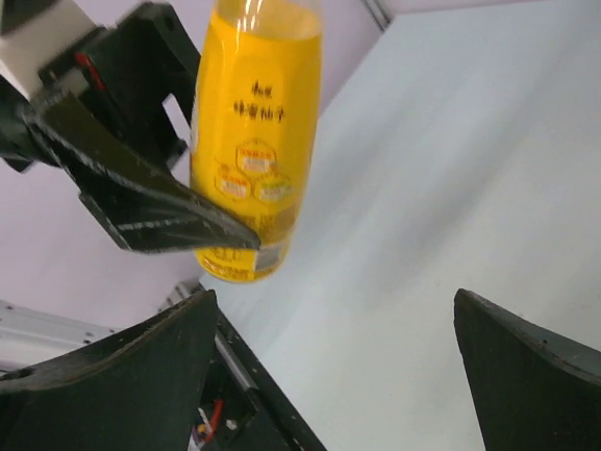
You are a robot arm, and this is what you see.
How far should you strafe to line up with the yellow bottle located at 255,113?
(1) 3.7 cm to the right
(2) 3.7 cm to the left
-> 2
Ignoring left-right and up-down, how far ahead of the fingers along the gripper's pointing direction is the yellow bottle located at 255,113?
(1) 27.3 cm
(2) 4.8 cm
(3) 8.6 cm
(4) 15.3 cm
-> 3
